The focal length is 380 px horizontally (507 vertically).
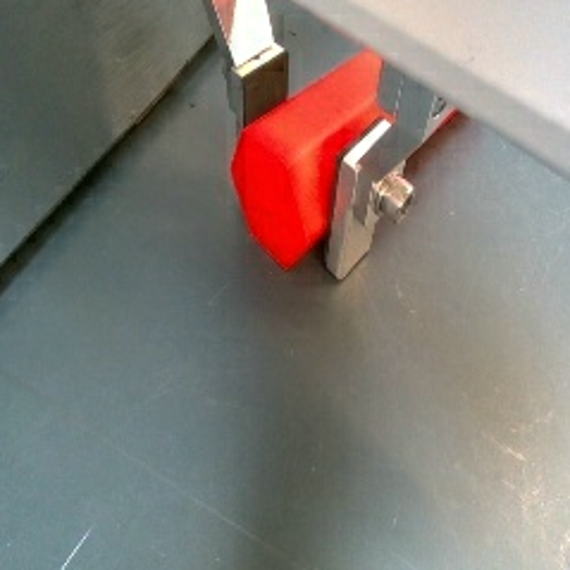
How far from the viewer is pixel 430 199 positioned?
0.536ft

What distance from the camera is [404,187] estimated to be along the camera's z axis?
0.371 ft

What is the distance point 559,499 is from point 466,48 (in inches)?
3.82

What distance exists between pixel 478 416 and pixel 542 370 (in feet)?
0.093

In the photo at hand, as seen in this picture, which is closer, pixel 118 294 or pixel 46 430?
pixel 46 430

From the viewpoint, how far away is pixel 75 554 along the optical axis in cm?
9.4

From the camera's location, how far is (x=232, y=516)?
0.327 feet

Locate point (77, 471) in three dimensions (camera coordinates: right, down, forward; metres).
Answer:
(-0.059, 0.039, 0.104)

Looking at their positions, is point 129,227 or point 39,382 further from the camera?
point 129,227

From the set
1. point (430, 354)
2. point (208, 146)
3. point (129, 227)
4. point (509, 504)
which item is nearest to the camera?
point (509, 504)

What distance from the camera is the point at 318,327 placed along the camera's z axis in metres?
0.129

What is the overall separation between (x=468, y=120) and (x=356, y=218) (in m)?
0.113

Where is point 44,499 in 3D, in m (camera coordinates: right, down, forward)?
(-0.066, 0.044, 0.100)

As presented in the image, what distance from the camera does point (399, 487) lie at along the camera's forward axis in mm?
105

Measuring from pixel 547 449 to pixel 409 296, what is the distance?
0.175 feet

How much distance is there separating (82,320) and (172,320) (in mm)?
32

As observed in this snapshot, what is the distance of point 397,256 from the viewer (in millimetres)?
147

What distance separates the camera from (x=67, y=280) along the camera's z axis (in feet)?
0.446

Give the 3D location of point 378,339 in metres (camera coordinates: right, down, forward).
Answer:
(0.032, 0.014, 0.128)

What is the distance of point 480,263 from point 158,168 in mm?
140

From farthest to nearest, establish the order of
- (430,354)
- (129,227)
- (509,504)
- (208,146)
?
(208,146)
(129,227)
(430,354)
(509,504)

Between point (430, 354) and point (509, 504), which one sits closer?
point (509, 504)

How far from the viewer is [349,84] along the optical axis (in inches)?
5.51
